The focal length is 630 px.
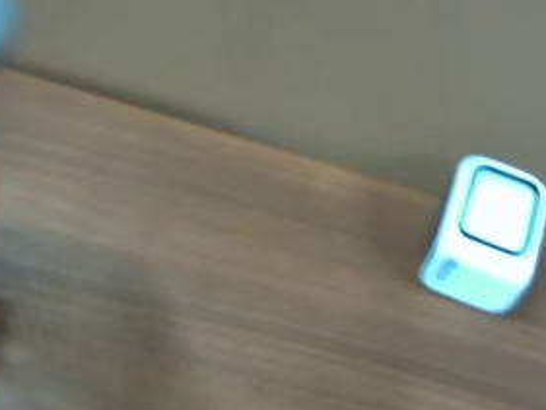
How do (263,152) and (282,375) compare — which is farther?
(263,152)

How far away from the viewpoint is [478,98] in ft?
2.091

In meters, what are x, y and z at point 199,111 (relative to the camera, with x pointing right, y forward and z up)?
(-0.085, 0.721, 0.106)

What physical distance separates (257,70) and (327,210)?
16.5cm

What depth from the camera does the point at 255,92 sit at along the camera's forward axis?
686 millimetres

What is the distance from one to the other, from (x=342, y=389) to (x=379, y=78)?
0.309m

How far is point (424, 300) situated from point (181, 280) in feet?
0.774

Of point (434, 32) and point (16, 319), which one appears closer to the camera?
point (16, 319)

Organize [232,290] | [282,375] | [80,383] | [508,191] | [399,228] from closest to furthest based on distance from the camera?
1. [80,383]
2. [282,375]
3. [232,290]
4. [508,191]
5. [399,228]

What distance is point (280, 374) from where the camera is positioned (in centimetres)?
53.1

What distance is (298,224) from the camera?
650 mm

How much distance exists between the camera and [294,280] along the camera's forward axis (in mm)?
601

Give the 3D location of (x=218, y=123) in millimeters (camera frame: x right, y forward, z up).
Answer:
(-63, 726, 93)

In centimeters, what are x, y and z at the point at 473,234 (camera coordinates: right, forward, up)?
(18.8, 59.8, -2.8)

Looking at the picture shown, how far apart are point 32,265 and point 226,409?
0.216 metres

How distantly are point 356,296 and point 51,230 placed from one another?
0.294m

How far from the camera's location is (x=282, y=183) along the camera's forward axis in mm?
685

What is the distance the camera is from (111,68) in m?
0.703

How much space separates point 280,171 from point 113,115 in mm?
197

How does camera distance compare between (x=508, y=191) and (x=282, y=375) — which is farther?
(x=508, y=191)

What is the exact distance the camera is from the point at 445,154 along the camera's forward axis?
0.693 m

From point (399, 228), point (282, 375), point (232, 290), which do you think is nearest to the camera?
point (282, 375)

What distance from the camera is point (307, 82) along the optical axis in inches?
26.15
